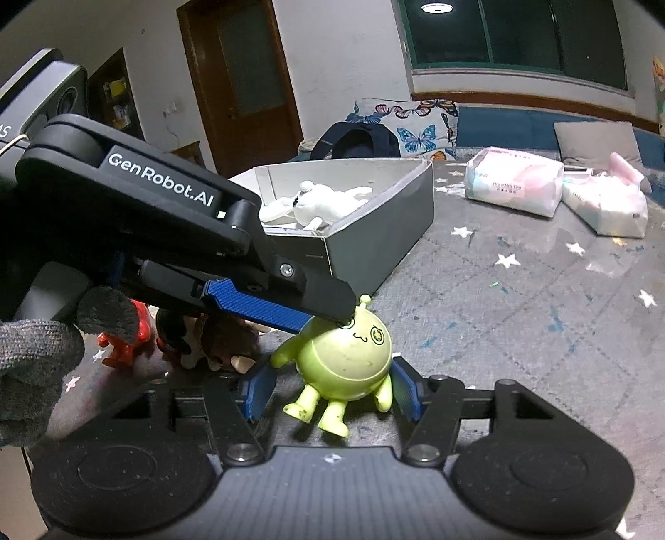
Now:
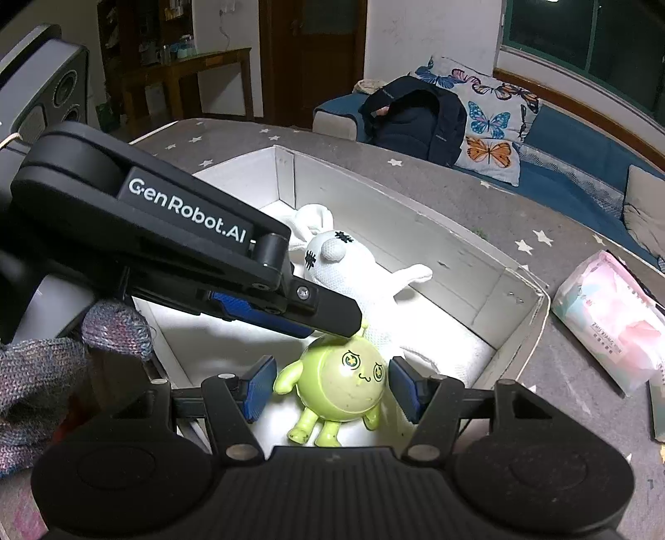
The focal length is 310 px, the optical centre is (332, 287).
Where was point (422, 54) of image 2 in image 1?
[347, 103]
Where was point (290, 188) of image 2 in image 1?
[270, 195]
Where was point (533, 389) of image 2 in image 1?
[464, 229]
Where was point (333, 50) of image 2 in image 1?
[271, 124]
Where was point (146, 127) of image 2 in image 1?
hidden
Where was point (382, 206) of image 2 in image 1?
[327, 169]
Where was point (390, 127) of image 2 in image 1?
hidden
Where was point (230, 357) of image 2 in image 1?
hidden
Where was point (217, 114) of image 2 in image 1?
hidden
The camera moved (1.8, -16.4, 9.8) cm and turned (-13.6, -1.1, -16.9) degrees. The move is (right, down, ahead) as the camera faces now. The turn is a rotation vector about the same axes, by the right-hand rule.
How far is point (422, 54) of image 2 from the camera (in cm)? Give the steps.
In image 1: (347, 103)
Lens distortion: too large to triangulate
Depth ~ 136.7 cm
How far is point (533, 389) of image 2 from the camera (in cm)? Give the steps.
In image 1: (464, 229)
Lens distortion: too large to triangulate
Depth ~ 18.9 cm
